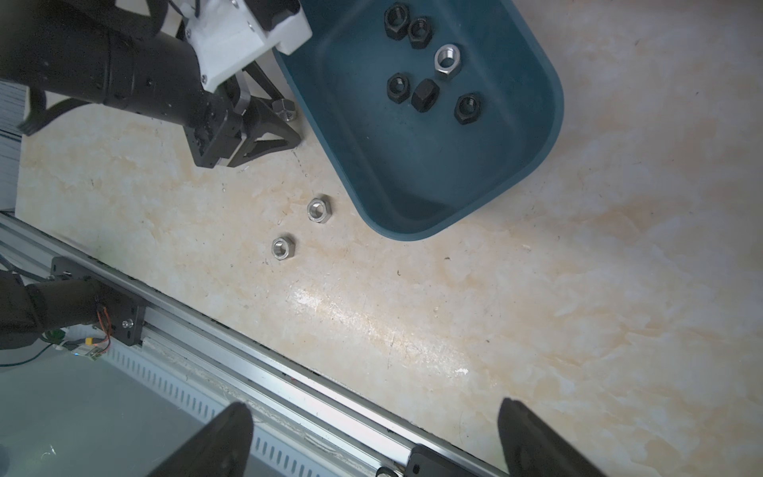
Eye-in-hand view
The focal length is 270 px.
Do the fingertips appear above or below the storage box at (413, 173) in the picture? Below
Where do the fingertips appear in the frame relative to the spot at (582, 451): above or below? Above
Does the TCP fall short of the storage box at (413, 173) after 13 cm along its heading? Yes
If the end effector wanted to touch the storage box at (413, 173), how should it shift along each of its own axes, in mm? Right: 35 mm; up: 36 mm; forward: 213 mm
